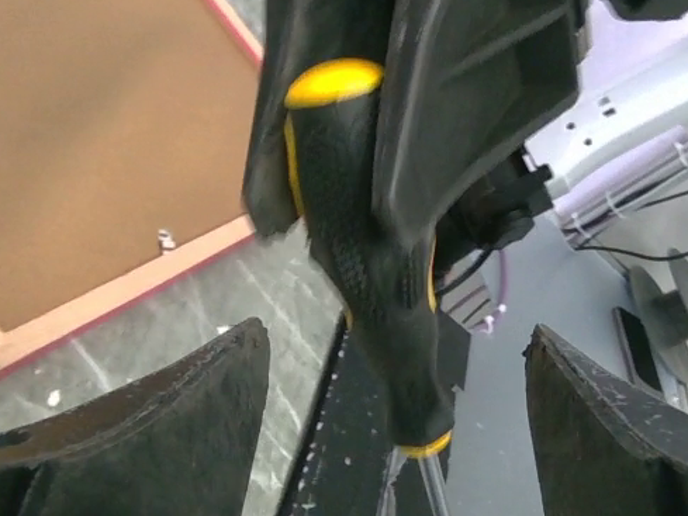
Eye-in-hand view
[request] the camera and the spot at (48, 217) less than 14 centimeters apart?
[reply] No.
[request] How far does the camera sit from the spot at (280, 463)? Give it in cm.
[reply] 37.4 centimeters.
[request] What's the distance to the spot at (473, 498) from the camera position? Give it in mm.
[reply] 450 millimeters.
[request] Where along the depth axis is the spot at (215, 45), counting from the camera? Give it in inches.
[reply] 21.1 inches.
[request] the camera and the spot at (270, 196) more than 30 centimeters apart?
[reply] No.
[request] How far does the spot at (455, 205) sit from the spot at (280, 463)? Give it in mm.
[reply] 251 millimeters.
